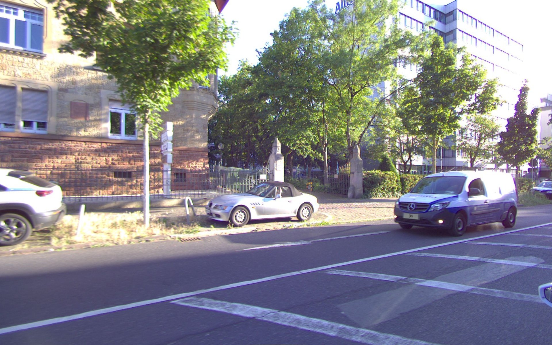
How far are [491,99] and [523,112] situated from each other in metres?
9.21

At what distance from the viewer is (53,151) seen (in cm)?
1312

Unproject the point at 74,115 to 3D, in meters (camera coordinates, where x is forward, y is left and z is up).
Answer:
(13.57, 9.79, 2.74)

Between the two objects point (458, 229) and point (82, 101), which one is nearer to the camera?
point (458, 229)

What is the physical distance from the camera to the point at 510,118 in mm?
20191

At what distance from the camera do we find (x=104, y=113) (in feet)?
46.6

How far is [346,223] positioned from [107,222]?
7.09 m

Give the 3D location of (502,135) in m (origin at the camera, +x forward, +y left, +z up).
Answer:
(20.58, -16.30, 2.73)

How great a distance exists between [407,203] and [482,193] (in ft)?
7.41

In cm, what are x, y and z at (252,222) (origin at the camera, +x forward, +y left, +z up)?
(881, 80, -143)

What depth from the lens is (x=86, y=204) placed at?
1056 cm

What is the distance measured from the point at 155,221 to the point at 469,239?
26.9 feet

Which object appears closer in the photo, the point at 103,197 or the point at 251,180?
the point at 103,197

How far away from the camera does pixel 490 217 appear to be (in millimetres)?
8741

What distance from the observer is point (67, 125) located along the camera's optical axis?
44.1 feet

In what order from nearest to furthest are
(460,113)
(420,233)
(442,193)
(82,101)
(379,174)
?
(420,233)
(442,193)
(82,101)
(460,113)
(379,174)

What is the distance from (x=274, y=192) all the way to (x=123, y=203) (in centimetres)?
640

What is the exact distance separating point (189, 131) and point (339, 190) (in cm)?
1067

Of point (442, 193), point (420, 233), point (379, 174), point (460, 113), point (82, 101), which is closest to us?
point (420, 233)

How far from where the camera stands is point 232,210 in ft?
27.9

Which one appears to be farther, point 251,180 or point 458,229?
point 251,180

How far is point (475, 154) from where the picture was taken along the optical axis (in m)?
38.4

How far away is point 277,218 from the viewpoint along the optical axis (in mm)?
9528
